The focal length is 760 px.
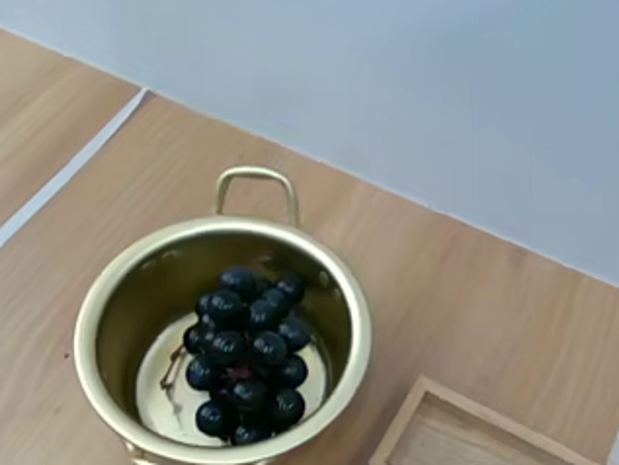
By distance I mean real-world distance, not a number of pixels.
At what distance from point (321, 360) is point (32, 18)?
420 millimetres

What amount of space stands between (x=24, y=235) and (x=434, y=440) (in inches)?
12.97

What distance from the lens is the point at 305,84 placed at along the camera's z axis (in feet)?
1.84

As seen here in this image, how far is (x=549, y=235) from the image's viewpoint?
1.751ft

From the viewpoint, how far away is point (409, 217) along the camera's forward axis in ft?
1.88

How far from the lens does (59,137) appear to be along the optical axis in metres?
0.63

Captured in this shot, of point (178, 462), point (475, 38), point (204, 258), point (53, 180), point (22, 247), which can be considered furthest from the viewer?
point (53, 180)

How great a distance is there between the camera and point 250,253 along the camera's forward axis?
1.585ft

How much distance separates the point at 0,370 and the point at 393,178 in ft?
1.01

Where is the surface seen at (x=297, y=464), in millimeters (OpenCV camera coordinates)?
(-7, 140, 448)

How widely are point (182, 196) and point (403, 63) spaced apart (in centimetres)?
19.7

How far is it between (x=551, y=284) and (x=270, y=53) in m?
0.26

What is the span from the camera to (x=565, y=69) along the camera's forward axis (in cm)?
43.7

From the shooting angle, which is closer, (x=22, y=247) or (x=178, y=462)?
(x=178, y=462)

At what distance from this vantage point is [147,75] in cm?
65.1

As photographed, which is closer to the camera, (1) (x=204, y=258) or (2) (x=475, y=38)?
(2) (x=475, y=38)

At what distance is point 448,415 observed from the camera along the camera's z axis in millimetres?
458

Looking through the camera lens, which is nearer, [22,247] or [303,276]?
[303,276]

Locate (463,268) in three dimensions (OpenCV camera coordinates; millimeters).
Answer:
(111, 26, 544)

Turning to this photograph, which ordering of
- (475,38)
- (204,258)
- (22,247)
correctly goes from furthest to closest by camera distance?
(22,247), (204,258), (475,38)

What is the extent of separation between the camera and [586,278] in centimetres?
53.8

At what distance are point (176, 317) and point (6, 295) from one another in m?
0.12

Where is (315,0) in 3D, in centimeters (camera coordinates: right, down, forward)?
(0.4, -14.6, 49.9)
